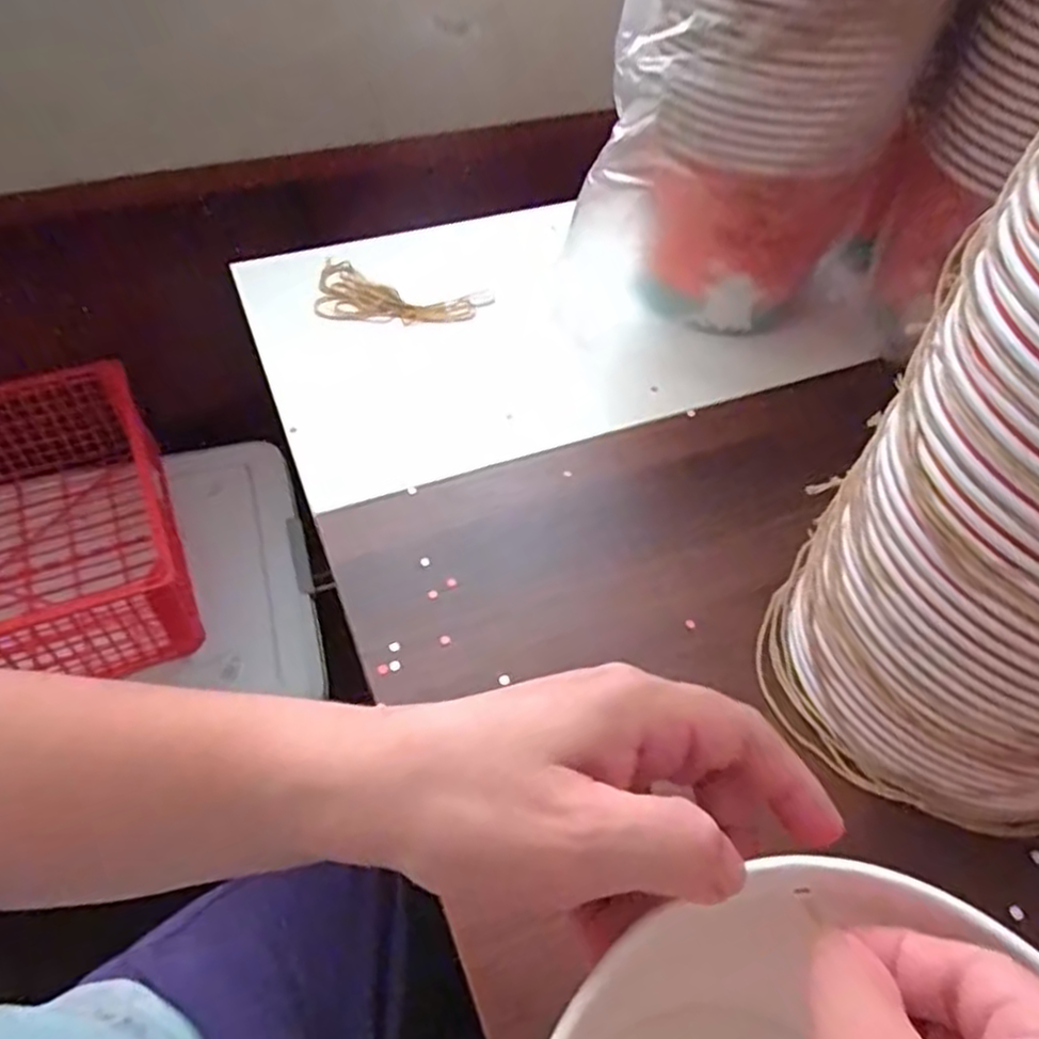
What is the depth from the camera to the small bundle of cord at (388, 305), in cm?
58.5
